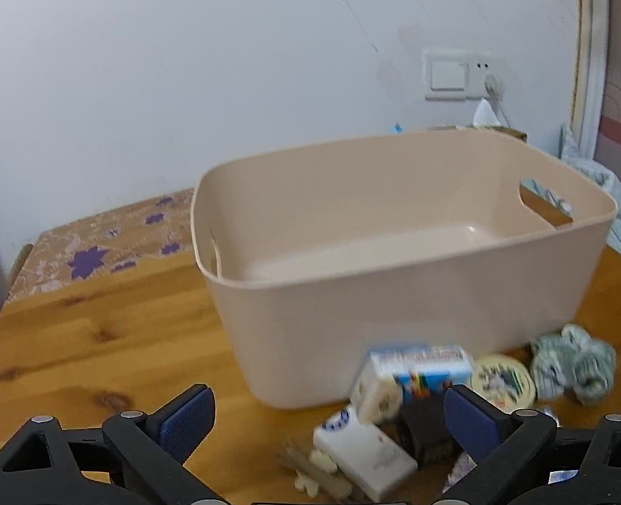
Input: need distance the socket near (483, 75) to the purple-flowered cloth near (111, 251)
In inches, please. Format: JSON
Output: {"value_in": 26.7}
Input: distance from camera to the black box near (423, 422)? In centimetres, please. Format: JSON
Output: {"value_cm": 21.6}
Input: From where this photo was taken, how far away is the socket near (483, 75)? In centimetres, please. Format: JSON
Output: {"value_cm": 66.3}
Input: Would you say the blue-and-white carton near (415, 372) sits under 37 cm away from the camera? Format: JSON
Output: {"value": true}
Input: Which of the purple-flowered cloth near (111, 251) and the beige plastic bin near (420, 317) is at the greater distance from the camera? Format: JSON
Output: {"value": "purple-flowered cloth"}
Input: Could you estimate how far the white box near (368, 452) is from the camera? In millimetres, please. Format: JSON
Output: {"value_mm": 220}
